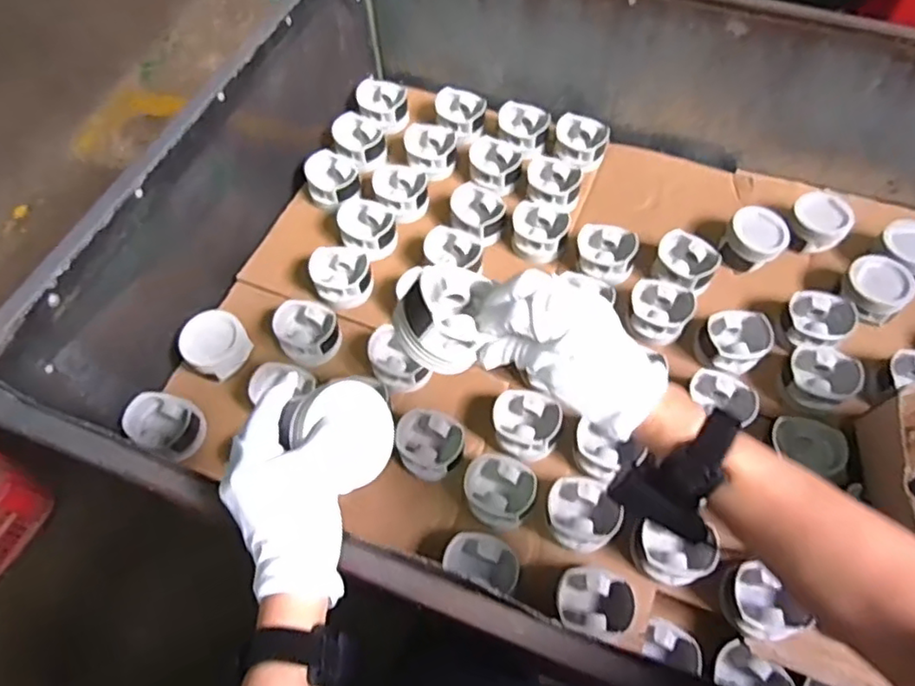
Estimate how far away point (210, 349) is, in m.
0.767
